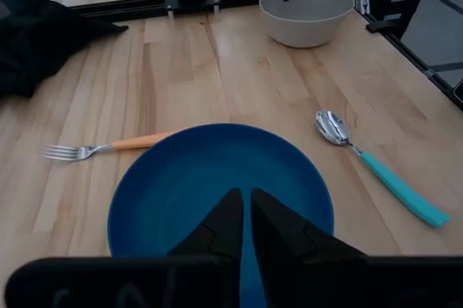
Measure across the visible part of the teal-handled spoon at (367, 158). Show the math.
Real size ~ 18.6 cm
Edges: (316, 113), (441, 225)
Size in the image = sqrt((441 - 316)**2 + (225 - 113)**2) = 168 px
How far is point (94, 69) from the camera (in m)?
0.516
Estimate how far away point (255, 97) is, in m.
0.430
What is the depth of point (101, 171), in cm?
33.4
